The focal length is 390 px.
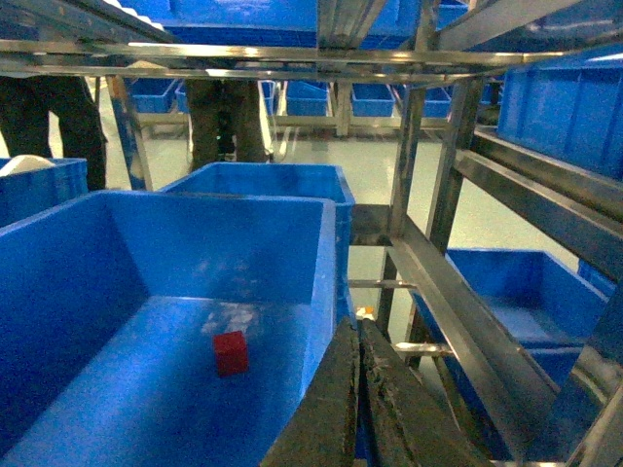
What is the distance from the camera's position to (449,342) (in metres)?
0.55

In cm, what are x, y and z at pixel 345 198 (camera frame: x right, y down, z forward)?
(4.1, -7.6, 67.0)

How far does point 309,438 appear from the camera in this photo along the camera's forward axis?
6.3 centimetres

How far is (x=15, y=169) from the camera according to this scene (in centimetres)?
88.7

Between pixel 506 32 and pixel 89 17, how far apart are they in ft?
1.51

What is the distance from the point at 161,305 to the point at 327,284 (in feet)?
1.26

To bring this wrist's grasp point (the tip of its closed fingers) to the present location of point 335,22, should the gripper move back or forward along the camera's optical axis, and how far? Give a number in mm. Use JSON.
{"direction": "forward", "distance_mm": 202}

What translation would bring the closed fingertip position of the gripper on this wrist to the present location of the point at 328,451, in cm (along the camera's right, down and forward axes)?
(-0.8, 1.0, -4.0)

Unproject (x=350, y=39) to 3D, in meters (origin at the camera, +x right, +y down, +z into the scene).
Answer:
(0.026, -0.181, 0.345)

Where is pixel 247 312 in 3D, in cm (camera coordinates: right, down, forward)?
(-10.9, 10.3, 58.1)

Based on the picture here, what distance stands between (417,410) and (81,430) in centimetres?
43.8

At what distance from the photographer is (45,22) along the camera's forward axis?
30.5 cm

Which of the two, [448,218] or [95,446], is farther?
[448,218]

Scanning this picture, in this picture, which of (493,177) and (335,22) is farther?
(493,177)

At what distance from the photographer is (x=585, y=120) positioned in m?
0.66

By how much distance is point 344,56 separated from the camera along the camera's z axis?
0.38m

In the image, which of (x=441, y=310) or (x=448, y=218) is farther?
(x=448, y=218)

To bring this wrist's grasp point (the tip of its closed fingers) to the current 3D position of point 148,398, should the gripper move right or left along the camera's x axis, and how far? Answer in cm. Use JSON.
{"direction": "left", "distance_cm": 19.9}

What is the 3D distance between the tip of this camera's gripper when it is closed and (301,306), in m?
0.50

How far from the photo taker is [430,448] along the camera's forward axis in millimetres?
62

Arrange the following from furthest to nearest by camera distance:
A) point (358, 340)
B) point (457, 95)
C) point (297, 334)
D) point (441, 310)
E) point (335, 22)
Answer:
point (457, 95)
point (441, 310)
point (297, 334)
point (335, 22)
point (358, 340)

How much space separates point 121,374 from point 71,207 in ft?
0.73

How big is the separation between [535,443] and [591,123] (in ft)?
1.76

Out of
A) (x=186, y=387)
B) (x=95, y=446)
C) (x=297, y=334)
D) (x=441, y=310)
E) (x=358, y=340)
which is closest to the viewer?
(x=358, y=340)

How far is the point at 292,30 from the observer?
20.16 inches

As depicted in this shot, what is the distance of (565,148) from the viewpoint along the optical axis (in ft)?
2.35

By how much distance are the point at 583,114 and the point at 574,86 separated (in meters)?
0.06
